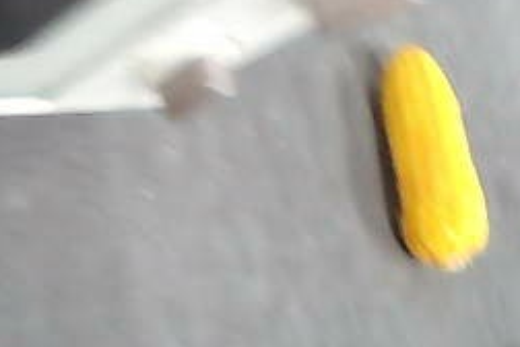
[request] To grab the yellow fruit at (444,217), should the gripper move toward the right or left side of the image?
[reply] Right
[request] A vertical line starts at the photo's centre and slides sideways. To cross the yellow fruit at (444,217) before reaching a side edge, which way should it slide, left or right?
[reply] Right
